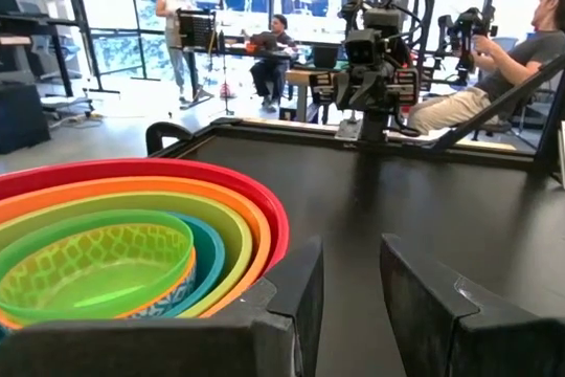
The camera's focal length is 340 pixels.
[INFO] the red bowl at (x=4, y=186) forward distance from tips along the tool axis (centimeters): 15.9
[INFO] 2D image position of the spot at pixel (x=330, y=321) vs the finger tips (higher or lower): lower
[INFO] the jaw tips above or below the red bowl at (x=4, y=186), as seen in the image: below
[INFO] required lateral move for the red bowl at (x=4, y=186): left
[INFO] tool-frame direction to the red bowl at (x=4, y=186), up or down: down
